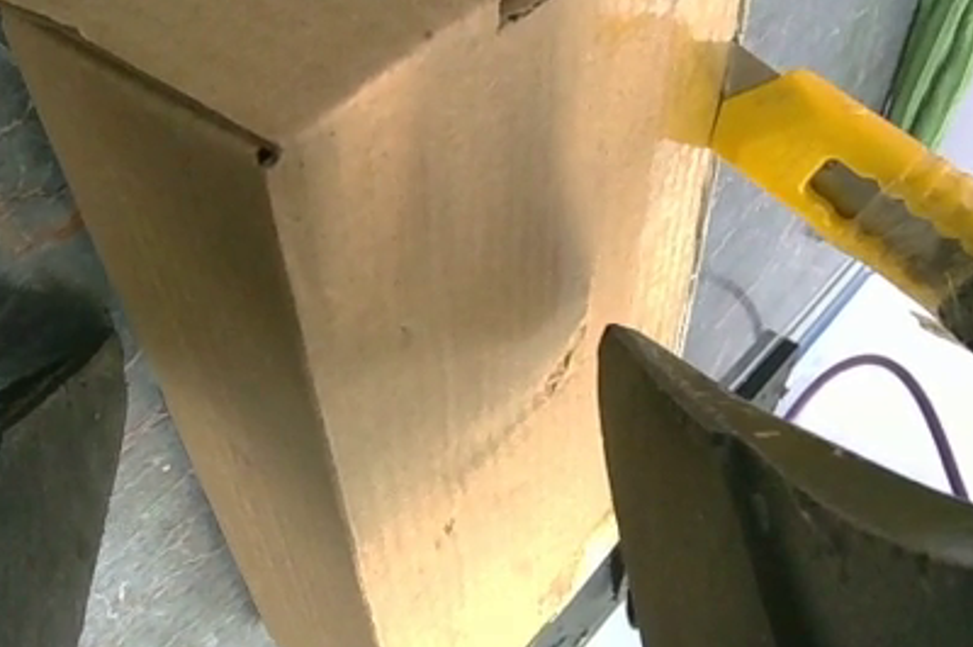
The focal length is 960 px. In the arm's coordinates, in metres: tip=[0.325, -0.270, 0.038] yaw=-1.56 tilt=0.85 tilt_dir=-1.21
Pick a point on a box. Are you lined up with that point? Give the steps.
Box: pixel (375, 93)
Spot straight below the gripper: (357, 353)
Gap right in the image: about -0.022 m
Gap up in the image: about 0.062 m
Image right, in the arm's axes = (cos(yaw), sin(yaw)) = (cos(-1.56), sin(-1.56)) = (0.011, -1.000)
Image up, in the arm's axes = (-sin(yaw), cos(yaw)) = (1.000, 0.011)
Move = gap right * image right + gap up * image up = -0.022 * (0.011, -1.000) + 0.062 * (1.000, 0.011) = (0.062, 0.023) m
Target = tip + move = (0.325, -0.270) + (0.062, 0.023) = (0.387, -0.247) m
Distance to move = sqrt(0.062^2 + 0.023^2) = 0.066 m
Lined up (within 0.02 m)? 0.066 >= 0.02, so no
